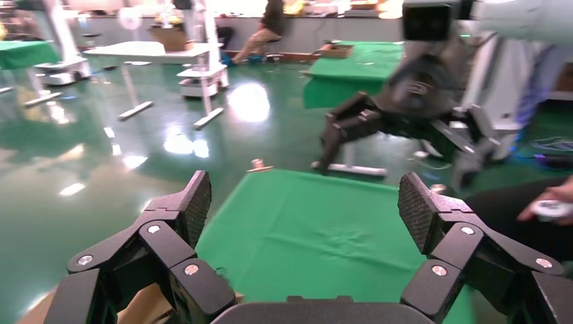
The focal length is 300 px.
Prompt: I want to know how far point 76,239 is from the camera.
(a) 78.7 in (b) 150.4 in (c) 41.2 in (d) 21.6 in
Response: (a) 78.7 in

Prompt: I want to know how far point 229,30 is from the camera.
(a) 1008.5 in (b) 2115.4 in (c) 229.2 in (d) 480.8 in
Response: (c) 229.2 in

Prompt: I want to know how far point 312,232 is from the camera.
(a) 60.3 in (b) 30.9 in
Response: (b) 30.9 in

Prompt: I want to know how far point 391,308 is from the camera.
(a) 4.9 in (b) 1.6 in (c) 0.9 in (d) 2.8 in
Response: (d) 2.8 in

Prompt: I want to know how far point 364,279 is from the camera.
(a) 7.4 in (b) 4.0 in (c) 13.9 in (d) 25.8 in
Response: (d) 25.8 in

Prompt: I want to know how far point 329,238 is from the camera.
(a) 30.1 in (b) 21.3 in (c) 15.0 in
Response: (a) 30.1 in

